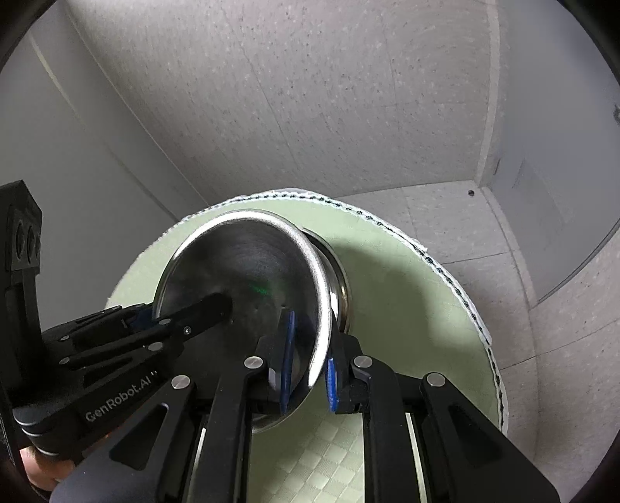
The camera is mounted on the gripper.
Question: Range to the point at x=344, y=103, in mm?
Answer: Depth: 942 millimeters.

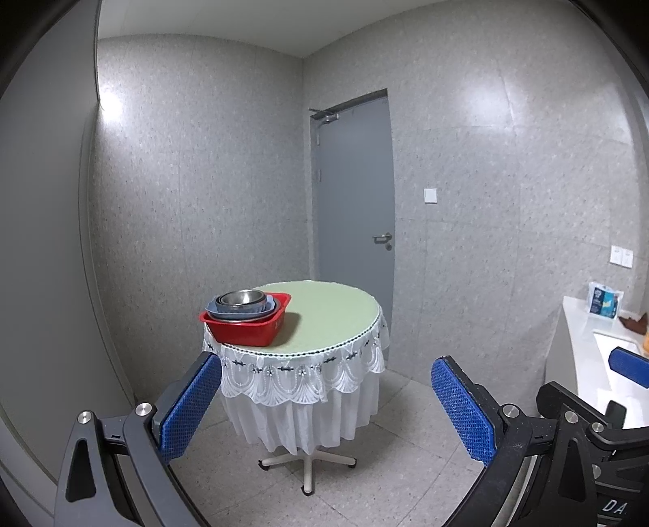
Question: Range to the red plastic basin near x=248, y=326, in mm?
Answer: Depth: 518 millimeters.

